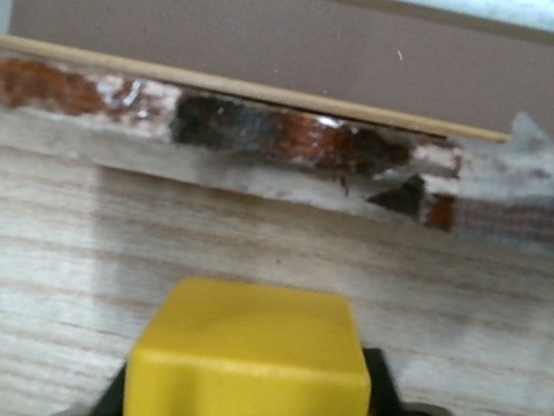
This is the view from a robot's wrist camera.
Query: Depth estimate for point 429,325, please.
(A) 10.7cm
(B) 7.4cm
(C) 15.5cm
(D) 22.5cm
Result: (C) 15.5cm
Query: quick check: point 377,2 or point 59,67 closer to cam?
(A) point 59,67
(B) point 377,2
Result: (A) point 59,67
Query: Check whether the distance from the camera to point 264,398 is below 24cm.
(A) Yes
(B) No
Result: (A) Yes
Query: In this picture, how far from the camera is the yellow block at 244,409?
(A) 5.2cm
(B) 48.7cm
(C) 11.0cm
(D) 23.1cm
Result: (C) 11.0cm
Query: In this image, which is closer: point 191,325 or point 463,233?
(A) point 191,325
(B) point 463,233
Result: (B) point 463,233
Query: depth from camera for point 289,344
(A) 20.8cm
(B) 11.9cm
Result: (B) 11.9cm
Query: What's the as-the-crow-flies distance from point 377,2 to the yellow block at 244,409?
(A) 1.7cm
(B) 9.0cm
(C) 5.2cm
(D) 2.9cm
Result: (B) 9.0cm
